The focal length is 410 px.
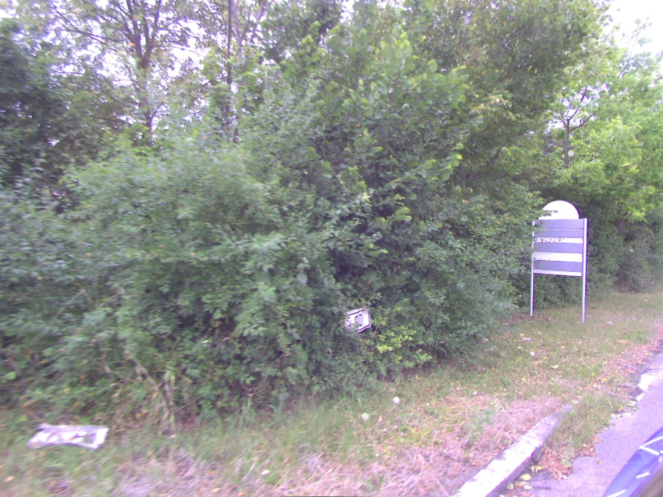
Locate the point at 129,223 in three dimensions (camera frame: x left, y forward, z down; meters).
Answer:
(1.39, 2.79, -0.17)

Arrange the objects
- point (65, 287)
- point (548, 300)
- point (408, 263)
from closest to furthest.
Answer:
point (65, 287), point (408, 263), point (548, 300)

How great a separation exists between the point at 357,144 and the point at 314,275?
4.17 feet

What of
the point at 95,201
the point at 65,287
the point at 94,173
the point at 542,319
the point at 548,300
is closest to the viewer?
the point at 94,173

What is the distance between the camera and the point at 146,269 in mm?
2979

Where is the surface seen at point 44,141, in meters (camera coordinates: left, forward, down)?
(3.80, 5.35, -1.36)

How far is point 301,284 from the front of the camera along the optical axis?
3401 mm

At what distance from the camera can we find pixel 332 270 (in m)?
4.03

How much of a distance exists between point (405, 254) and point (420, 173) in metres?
0.92

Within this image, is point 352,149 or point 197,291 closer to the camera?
point 197,291

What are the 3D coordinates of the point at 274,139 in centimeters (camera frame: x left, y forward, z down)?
(46, 325, -83)

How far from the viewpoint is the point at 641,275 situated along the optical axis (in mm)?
16023

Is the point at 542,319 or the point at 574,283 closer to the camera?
the point at 542,319

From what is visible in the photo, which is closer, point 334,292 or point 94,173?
point 94,173

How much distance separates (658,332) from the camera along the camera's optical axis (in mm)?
7496

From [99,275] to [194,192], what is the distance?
1.25m

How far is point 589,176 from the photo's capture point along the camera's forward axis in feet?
31.0

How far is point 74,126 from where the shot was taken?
5.27 metres

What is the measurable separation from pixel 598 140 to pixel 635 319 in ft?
12.7

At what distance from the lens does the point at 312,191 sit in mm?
3910

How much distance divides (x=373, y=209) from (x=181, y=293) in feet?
6.75

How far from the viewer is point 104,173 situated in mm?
2878

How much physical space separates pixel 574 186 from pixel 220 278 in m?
10.8
